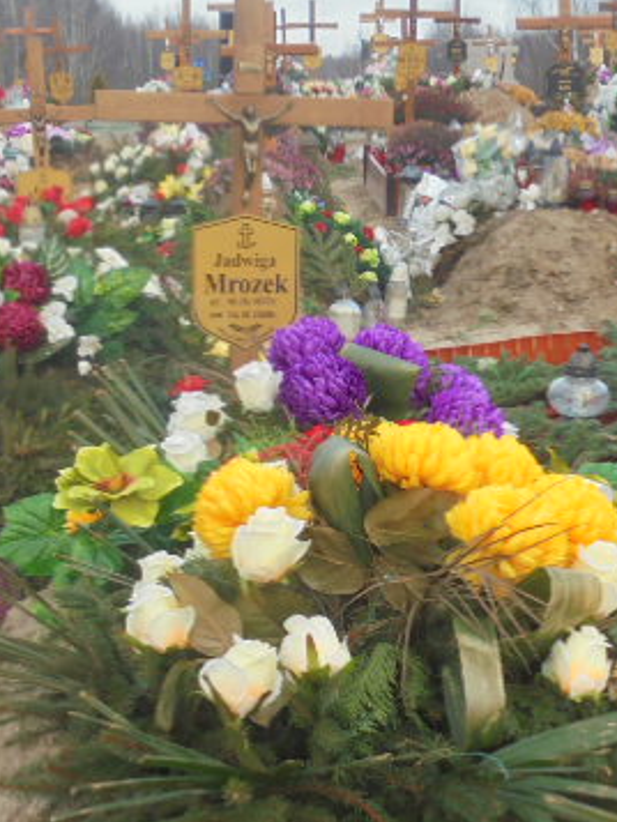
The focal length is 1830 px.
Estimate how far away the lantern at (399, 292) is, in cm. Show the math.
Edge pixels: (402, 261), (394, 323)
True span ≈ 29.4 cm
Span in the image = √((402 − 394)² + (323 − 261)²) = 63 px
Depth = focal length × true span / span in the image = 1830 × 29.4 / 63 = 854.0 cm
